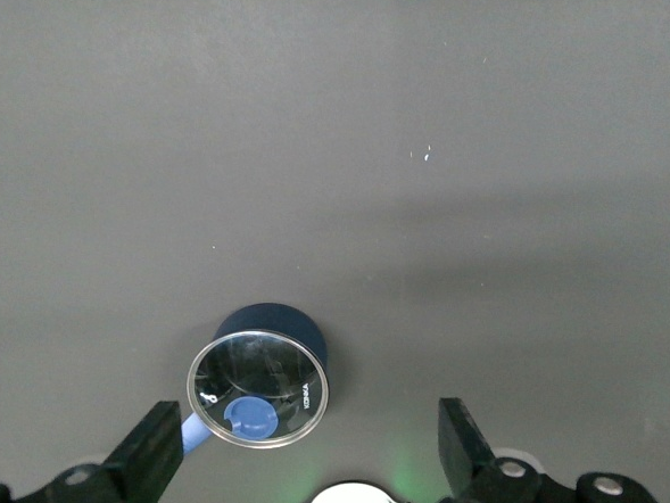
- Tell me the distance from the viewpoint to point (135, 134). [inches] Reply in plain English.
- Looking through the camera, point (135, 134) is about 20.4 inches away.
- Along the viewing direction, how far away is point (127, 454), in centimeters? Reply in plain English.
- The distance between the lens and point (127, 454) is 11.7 centimeters.
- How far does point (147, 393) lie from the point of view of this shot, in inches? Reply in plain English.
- Along the camera's viewing axis, point (147, 393) is 25.2 inches out.
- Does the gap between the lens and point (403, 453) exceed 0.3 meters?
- yep
